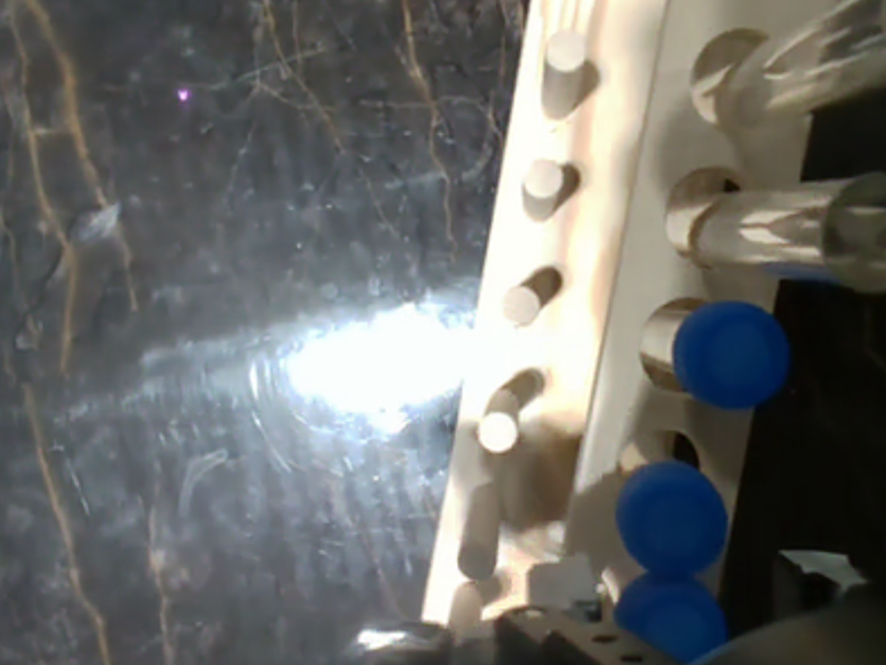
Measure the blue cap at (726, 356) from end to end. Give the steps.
Real size ≈ 2.1 cm
Edge pixels: (672, 356), (787, 356)
Size in pixels = 787 − 672 = 115 px
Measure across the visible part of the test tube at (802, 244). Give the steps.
Real size ≈ 1.5 cm
Edge pixels: (802, 185), (802, 278)
Size in pixels = 278 − 185 = 93 px
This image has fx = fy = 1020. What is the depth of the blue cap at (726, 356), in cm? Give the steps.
Distance from the camera = focal length × real size ÷ size in pixels = 1020 × 2.1 ÷ 115 = 18.6 cm
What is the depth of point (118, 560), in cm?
30.7
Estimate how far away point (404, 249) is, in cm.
30.3
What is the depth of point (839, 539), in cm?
30.9
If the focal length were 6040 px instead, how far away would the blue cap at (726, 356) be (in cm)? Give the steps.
Distance from the camera = focal length × real size ÷ size in pixels = 6040 × 2.1 ÷ 115 = 110.3 cm
